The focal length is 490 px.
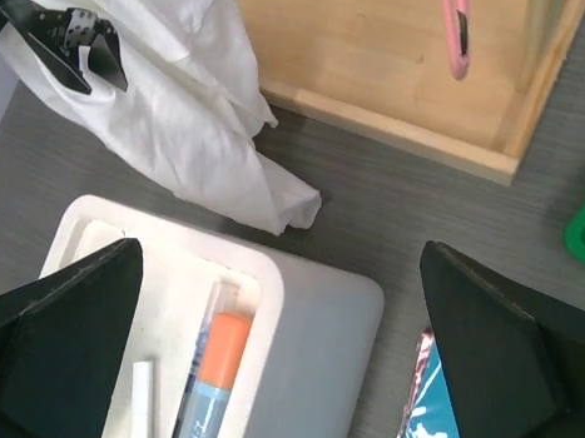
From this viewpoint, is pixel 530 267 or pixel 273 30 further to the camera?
pixel 273 30

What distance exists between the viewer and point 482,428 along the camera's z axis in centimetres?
10.5

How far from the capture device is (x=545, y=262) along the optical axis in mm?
463

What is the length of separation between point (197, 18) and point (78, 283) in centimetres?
29.1

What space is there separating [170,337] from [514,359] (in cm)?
25.7

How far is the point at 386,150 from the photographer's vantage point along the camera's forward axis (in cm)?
53.5

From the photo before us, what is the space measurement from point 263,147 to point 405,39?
0.672 feet

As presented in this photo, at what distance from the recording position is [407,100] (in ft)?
1.740

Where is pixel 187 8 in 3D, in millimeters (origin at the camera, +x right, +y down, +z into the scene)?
(-75, -151, 340)

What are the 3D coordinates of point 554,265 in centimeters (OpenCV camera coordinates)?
(24.4, 4.3, 46.0)

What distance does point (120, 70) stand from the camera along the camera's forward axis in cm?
30.7

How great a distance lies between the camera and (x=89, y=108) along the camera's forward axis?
1.017ft

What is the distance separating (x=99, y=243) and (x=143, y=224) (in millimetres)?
57

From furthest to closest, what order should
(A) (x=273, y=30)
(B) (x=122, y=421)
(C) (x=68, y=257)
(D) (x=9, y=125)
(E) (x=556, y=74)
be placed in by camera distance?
1. (D) (x=9, y=125)
2. (A) (x=273, y=30)
3. (E) (x=556, y=74)
4. (C) (x=68, y=257)
5. (B) (x=122, y=421)

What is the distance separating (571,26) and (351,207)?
0.893 feet

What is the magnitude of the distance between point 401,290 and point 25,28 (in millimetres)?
397

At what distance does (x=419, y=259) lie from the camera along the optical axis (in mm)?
504

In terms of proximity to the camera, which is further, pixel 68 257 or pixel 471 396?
pixel 68 257

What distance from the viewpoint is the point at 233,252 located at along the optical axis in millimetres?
275

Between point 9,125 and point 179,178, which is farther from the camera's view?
point 9,125

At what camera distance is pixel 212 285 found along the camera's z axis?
308mm

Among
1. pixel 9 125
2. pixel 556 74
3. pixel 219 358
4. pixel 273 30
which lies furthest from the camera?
pixel 9 125

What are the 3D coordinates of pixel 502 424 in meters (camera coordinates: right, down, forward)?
(0.040, 0.039, 0.096)
